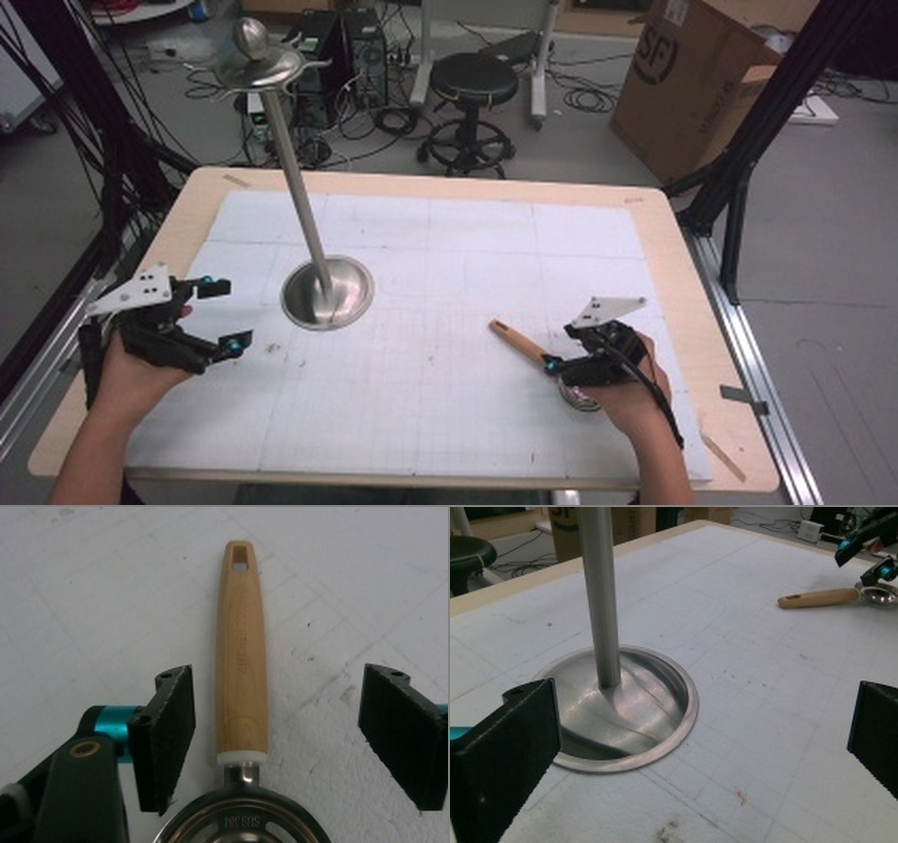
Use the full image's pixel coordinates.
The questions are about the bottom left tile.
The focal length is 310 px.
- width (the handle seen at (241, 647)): 2.2 centimeters.
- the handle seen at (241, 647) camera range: 13.6 centimeters.
